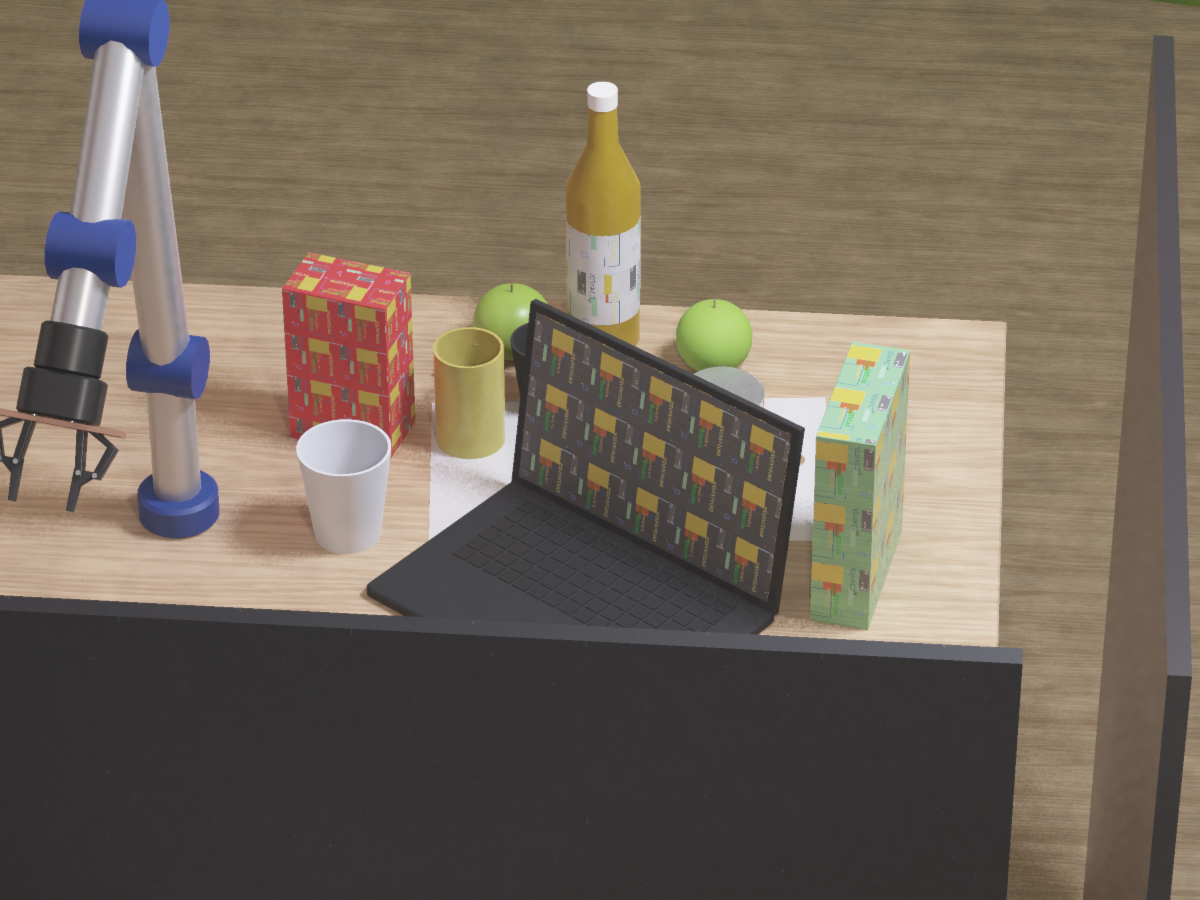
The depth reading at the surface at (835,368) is 4.60m.
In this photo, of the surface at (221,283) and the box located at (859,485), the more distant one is the surface at (221,283).
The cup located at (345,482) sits 4.29m from the camera.
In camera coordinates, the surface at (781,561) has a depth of 4.23m.
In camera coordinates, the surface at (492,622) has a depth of 3.71m.
